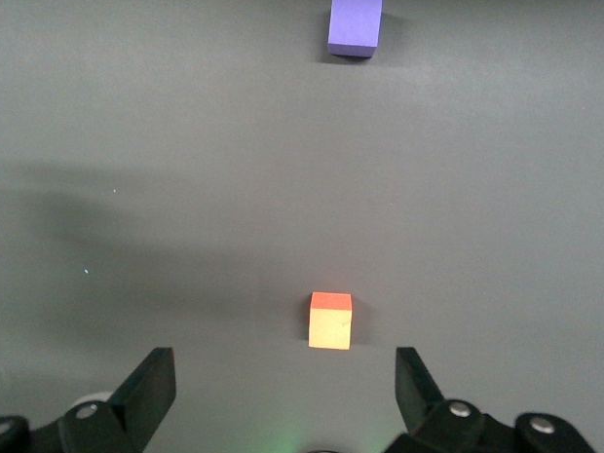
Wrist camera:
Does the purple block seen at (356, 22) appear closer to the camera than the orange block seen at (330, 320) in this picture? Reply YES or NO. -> YES
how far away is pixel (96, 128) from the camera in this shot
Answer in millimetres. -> 577 mm
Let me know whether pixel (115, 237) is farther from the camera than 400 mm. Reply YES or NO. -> YES
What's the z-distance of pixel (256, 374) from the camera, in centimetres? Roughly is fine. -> 65 cm
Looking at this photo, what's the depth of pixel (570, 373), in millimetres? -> 598 mm
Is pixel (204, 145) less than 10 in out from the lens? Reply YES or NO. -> NO
